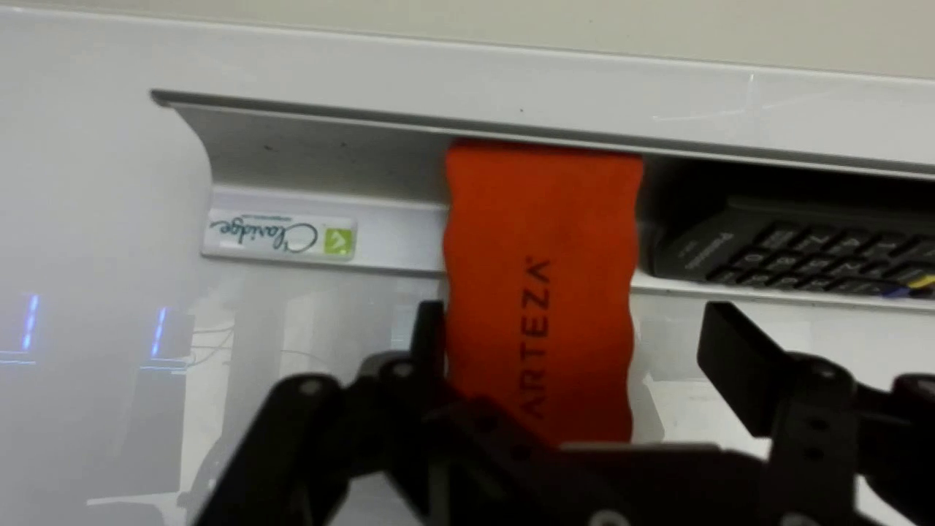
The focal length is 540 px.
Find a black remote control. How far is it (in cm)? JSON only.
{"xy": [818, 248], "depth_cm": 16.5}
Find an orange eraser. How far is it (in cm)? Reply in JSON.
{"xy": [541, 234], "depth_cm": 15.5}
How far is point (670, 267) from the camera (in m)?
0.184
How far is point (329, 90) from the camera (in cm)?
20.6
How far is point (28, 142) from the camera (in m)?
0.192
